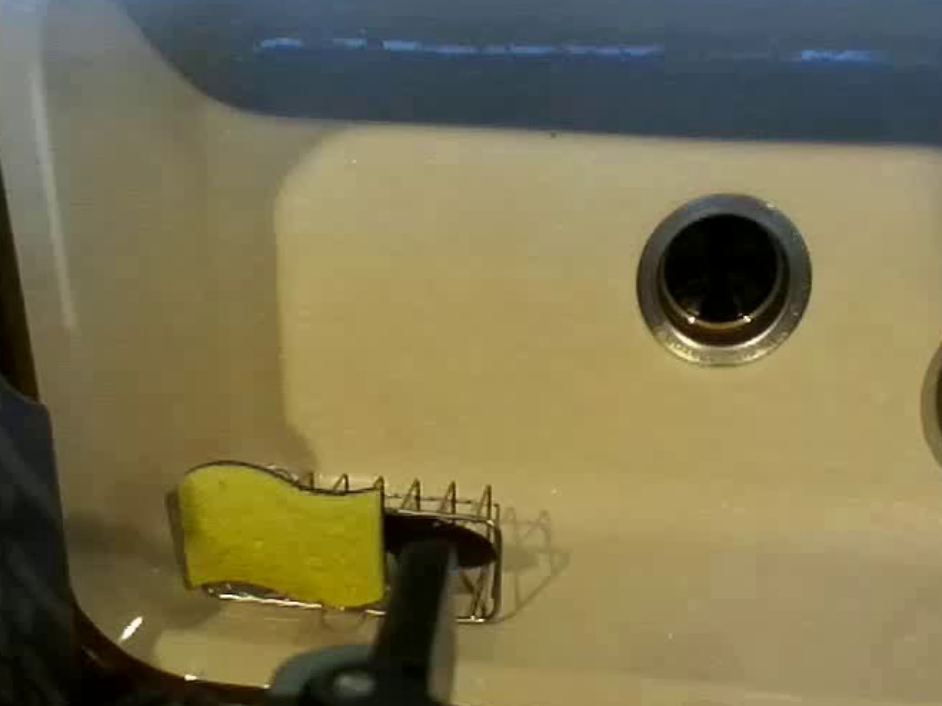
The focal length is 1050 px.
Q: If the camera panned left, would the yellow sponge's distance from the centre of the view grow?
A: no
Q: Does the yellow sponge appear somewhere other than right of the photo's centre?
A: yes
